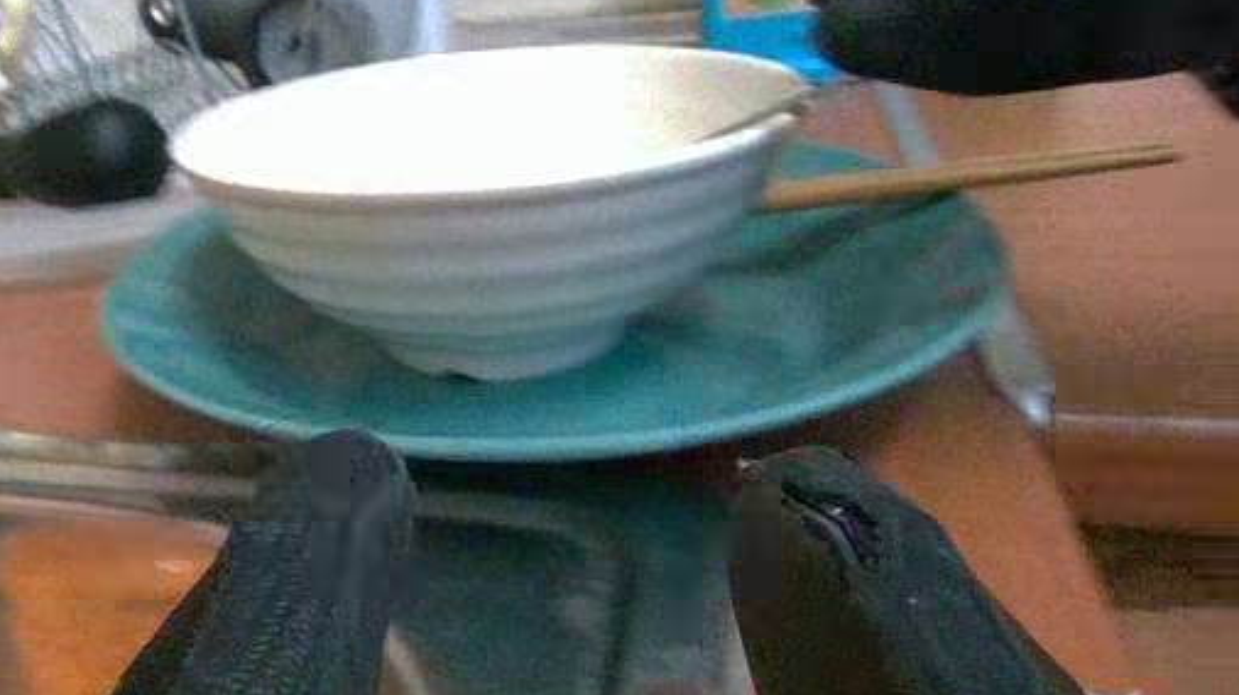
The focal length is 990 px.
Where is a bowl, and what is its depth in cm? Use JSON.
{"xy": [481, 209], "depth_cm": 19.1}
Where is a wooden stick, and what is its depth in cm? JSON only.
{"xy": [1032, 165], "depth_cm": 26.3}
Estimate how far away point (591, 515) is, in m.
0.21
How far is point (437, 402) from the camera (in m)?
0.25
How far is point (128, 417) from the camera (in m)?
0.28
